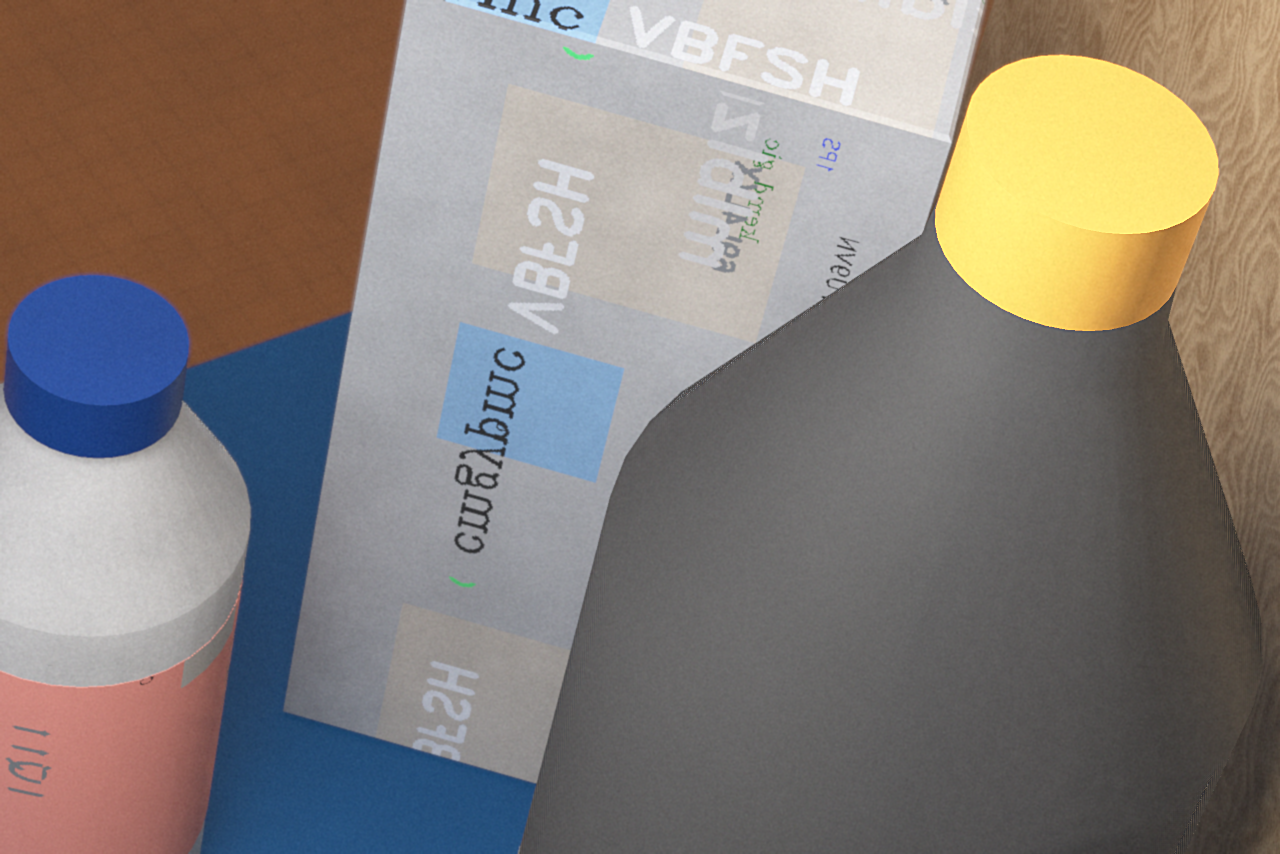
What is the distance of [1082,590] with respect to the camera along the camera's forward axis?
0.457m

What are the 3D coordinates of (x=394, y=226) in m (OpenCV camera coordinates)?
(-0.043, -0.035, 0.658)

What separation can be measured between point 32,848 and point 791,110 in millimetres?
195

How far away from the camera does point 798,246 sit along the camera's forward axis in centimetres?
64.1

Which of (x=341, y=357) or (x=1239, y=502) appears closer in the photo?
(x=1239, y=502)

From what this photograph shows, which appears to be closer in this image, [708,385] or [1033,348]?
[1033,348]

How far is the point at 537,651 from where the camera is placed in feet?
2.389

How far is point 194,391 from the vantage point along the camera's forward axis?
813 mm

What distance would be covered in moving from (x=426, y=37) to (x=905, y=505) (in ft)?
0.654

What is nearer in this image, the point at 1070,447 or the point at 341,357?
the point at 1070,447

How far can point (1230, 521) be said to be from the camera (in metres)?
0.487

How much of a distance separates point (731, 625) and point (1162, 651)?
5.3 cm

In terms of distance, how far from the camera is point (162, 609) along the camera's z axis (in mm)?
644

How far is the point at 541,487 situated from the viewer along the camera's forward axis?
2.284 feet

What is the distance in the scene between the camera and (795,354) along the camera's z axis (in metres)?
0.471

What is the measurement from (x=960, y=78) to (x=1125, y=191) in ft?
0.645

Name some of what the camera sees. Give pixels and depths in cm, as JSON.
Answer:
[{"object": "bottle", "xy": [110, 576], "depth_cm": 63.8}]

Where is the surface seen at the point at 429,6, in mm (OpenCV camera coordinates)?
(-34, -69, 622)
